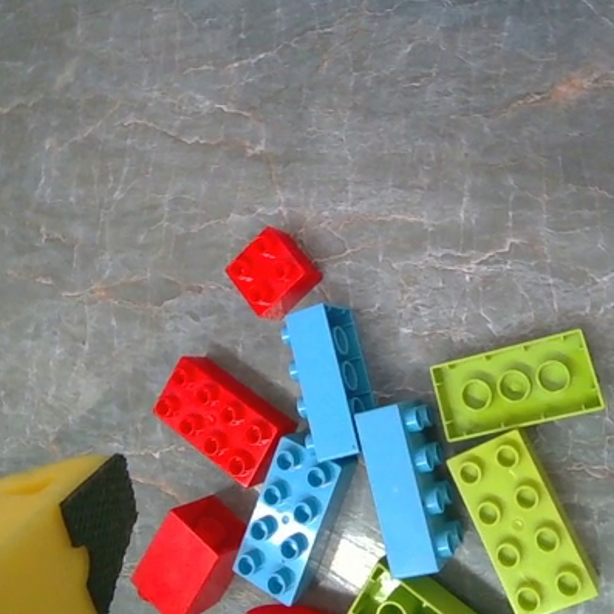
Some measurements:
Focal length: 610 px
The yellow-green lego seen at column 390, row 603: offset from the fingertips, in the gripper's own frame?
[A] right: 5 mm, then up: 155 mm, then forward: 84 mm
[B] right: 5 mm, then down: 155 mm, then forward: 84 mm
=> [B] right: 5 mm, then down: 155 mm, then forward: 84 mm
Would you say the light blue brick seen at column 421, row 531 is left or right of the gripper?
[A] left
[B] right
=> [B] right
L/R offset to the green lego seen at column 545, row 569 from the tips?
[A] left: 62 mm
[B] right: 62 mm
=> [B] right: 62 mm
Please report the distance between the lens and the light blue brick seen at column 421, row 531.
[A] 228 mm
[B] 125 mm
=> [A] 228 mm
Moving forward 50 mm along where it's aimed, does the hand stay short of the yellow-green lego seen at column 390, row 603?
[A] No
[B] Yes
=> [B] Yes
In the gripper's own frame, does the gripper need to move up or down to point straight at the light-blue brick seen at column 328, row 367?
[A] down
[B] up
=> [A] down
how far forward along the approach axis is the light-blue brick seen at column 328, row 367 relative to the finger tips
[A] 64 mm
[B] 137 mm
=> [B] 137 mm
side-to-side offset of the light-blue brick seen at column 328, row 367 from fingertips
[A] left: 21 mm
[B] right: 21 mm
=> [A] left: 21 mm
